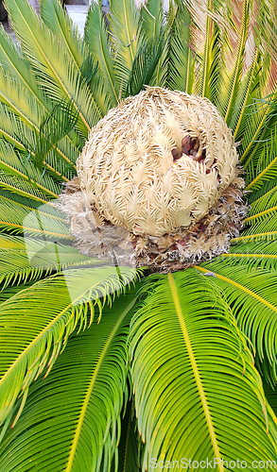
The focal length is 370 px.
The fuzzy tan cone at pixel (157, 183) less wide than 30 inches? Reply YES or NO.
Answer:
YES
